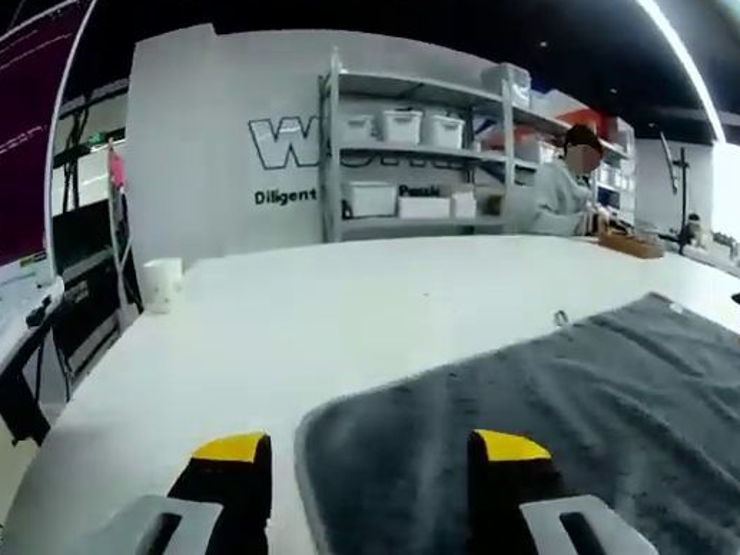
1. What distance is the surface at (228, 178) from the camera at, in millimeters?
2243 millimeters.
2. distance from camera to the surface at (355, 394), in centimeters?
23.2 centimeters.
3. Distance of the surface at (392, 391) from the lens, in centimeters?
23.5 centimeters.
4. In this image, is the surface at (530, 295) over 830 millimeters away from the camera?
No.
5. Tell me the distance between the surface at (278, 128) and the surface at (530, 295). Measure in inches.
97.2 inches.
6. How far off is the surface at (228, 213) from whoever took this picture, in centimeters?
231.7 centimeters.
